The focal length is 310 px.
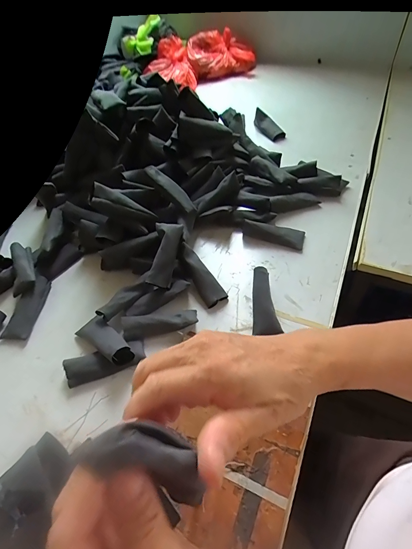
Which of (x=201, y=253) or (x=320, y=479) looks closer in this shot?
(x=320, y=479)

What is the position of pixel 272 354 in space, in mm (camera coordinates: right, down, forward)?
(41, 50, 191)

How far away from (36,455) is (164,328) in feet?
0.667

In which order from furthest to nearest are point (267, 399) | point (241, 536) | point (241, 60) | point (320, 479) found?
1. point (241, 60)
2. point (320, 479)
3. point (241, 536)
4. point (267, 399)

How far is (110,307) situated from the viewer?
1.443 feet

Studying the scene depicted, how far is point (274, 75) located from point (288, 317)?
0.827 m

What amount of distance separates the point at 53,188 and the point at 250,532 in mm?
600

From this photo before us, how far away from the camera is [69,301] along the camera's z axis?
19.66 inches

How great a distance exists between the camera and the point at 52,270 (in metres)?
0.540

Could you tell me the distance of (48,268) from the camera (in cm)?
53.6

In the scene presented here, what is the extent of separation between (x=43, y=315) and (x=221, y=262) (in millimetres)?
299

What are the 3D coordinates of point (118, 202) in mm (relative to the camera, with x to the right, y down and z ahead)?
(-137, -112, 477)

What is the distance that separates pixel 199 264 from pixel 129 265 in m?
0.123

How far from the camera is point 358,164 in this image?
0.654m

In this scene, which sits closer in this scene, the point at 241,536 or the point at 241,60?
the point at 241,536

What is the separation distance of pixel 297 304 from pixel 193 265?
0.168 metres

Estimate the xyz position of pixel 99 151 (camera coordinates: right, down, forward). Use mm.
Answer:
(-195, -225, 560)

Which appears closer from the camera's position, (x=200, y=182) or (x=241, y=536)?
(x=241, y=536)

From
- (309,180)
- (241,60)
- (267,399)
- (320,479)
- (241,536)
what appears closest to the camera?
(267,399)

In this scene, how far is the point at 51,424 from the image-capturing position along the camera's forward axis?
14.90 inches

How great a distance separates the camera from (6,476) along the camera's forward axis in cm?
34.1

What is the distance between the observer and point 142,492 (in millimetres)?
134

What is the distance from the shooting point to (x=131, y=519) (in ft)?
0.411
